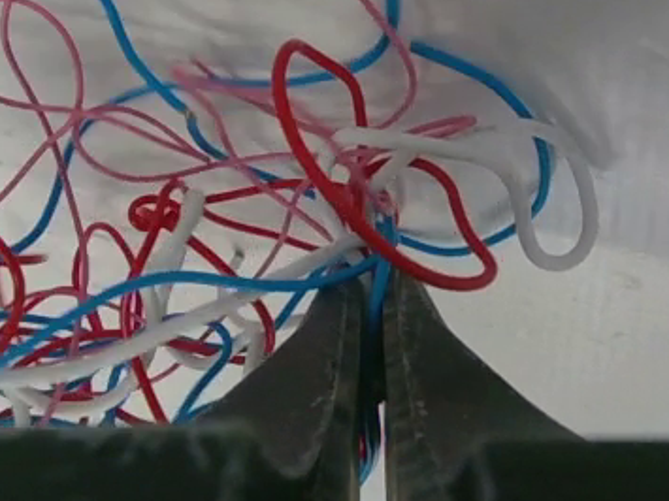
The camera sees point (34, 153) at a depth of 21 cm.
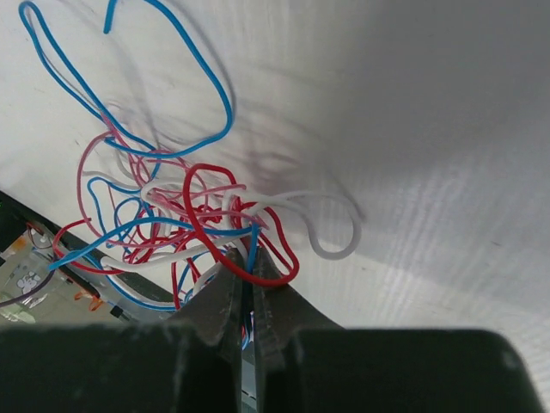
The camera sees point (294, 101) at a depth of 10 cm.
